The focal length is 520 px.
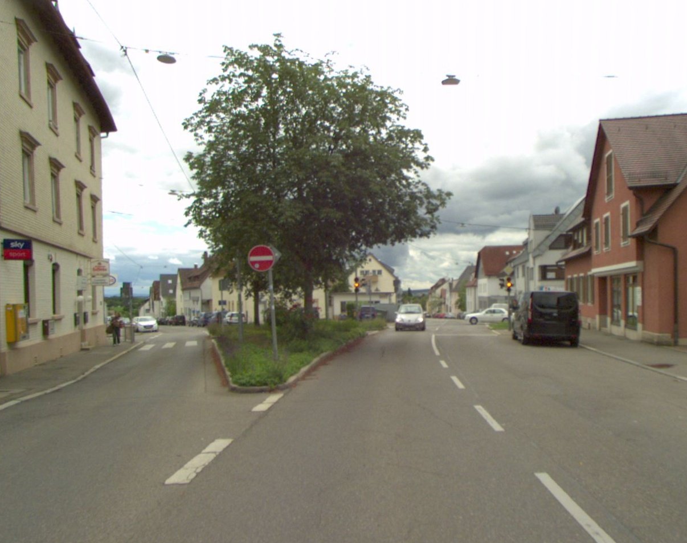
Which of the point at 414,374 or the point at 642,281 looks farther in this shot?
the point at 642,281

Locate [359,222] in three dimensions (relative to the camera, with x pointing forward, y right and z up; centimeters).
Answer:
(1798, 61, 164)

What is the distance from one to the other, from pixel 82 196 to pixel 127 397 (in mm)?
16362

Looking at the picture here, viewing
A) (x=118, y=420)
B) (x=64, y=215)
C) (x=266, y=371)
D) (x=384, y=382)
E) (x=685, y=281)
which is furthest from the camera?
(x=64, y=215)

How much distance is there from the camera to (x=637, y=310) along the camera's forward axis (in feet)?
65.6

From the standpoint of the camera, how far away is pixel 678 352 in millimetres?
15353

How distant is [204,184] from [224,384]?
9.32 metres

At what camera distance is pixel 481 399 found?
819 centimetres

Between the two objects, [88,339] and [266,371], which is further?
[88,339]

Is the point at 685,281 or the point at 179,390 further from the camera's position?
the point at 685,281

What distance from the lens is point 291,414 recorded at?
7.75 m

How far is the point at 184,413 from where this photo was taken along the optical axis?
8312 mm

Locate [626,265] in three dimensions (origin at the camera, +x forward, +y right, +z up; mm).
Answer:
(20268, 11430, 198)

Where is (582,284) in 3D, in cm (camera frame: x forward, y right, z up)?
(2995, 1423, -79)

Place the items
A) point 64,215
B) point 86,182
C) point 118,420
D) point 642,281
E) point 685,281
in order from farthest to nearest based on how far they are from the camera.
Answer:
point 86,182, point 64,215, point 642,281, point 685,281, point 118,420

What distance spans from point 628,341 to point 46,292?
2129cm

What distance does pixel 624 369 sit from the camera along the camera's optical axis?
1232 centimetres

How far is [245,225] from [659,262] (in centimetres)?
1432

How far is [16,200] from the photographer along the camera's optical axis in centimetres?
1554

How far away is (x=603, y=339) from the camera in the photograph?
806 inches

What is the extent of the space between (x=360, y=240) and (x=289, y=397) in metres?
9.62

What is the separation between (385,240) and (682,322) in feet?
35.6

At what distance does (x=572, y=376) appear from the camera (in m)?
10.7
